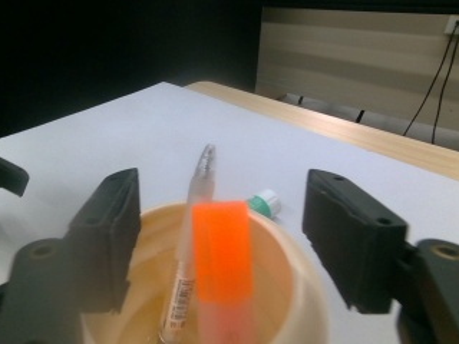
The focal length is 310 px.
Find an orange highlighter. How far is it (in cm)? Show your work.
Pixel: (221, 232)
Opposite edges: (196, 274), (252, 271)
Size in pixels = √((252 − 196)² + (274 − 271)²) = 56 px
Real size ≈ 2.3 cm
Distance from the camera = focal length × real size ÷ size in pixels = 310 × 2.3 ÷ 56 = 12.7 cm
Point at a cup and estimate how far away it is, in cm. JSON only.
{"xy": [290, 317], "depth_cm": 10.0}
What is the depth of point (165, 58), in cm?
93.1
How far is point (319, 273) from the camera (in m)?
0.226
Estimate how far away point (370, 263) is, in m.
0.068
